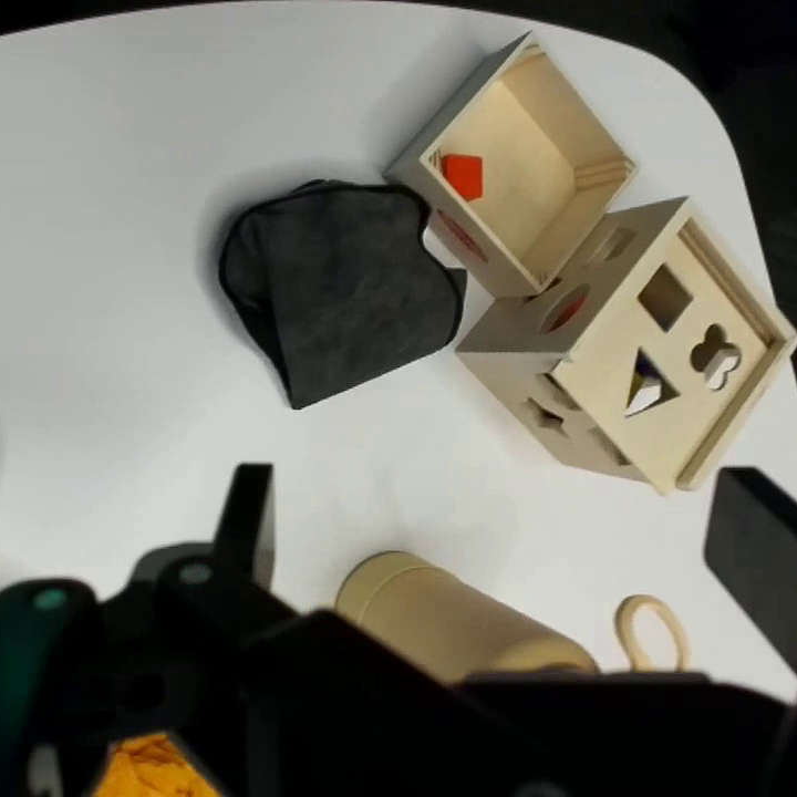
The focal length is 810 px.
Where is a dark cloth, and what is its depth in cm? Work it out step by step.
Pixel: (345, 297)
Edges: (300, 187), (386, 372)
Apparent size = sqrt((386 - 300)^2 + (372 - 187)^2) = 204 px
Physical size: about 13.7 cm
Depth = focal length * physical size / apparent size = 810 * 13.7 / 204 = 54.4 cm
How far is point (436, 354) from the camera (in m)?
0.615
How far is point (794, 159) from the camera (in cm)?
173.1
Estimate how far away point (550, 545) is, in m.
0.663
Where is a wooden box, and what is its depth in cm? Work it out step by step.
Pixel: (655, 328)
Edges: (540, 440), (743, 274)
Apparent size = sqrt((743 - 540)^2 + (440 - 274)^2) = 262 px
Physical size: about 18.2 cm
Depth = focal length * physical size / apparent size = 810 * 18.2 / 262 = 56.3 cm
